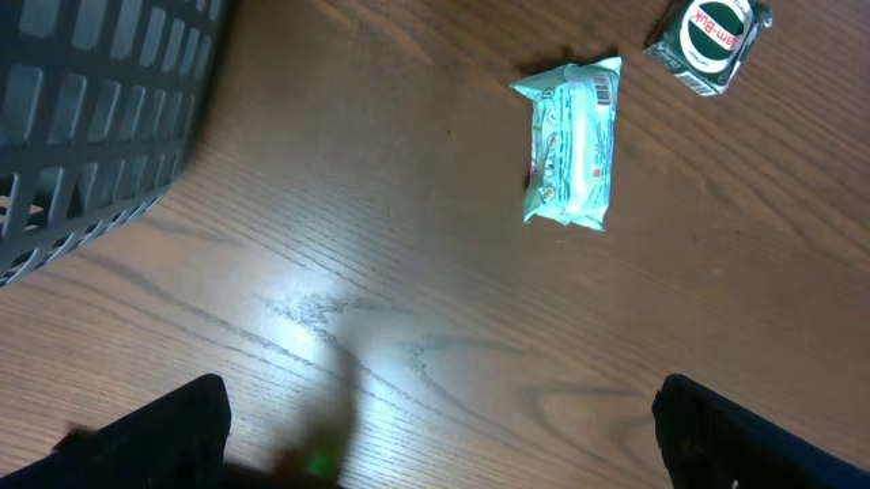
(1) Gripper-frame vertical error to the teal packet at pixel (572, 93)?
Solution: Move the gripper 0.034 m up.
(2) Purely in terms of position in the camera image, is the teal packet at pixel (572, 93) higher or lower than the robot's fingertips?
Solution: The teal packet at pixel (572, 93) is higher in the camera image.
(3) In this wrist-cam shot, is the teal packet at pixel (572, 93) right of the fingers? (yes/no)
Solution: yes
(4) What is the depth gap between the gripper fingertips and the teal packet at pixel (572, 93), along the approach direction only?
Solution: Around 0.244 m forward.
